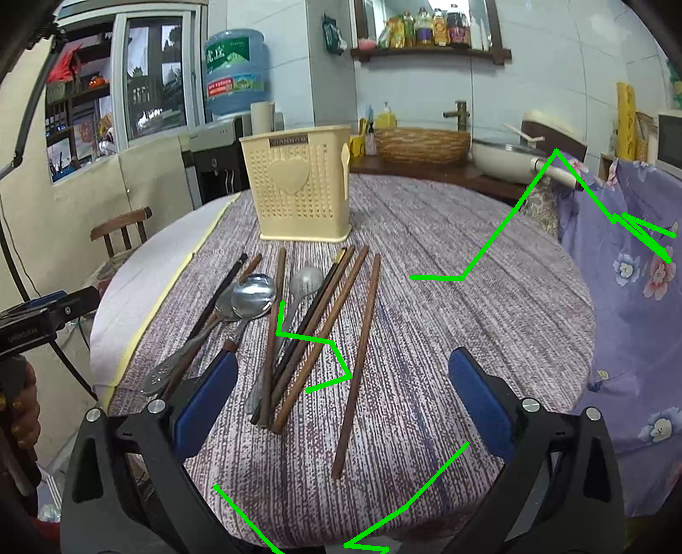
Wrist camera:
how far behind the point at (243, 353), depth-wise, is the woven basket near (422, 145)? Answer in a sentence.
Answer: The range offset of the woven basket near (422, 145) beyond the point at (243, 353) is 569 mm.
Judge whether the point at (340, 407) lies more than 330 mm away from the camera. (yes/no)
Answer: No
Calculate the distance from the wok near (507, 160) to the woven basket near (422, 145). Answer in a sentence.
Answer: A string stretched from the wok near (507, 160) to the woven basket near (422, 145) would measure 287 mm.
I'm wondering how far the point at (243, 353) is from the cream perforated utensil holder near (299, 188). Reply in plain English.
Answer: Straight-line distance, the cream perforated utensil holder near (299, 188) to the point at (243, 353): 219 mm.
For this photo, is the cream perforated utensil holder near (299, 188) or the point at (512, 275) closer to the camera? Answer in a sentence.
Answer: The cream perforated utensil holder near (299, 188) and the point at (512, 275) differ in depth, and the closer of them is the point at (512, 275).
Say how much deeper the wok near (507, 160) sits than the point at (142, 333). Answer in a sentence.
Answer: Along the depth axis, the wok near (507, 160) lies beyond the point at (142, 333) by 406 mm.
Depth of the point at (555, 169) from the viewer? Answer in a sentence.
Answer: The point at (555, 169) has a depth from the camera of 498 mm.
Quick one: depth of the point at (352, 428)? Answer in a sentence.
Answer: The camera's distance to the point at (352, 428) comes out to 139 mm.
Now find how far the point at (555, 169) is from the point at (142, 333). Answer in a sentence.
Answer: Taking depth into account, the point at (142, 333) and the point at (555, 169) are 918 mm apart.
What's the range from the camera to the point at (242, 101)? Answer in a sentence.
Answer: Seen from the camera, the point at (242, 101) lies at a depth of 810 mm.
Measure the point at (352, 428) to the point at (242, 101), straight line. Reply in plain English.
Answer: Straight-line distance, the point at (352, 428) to the point at (242, 101): 1101 mm.
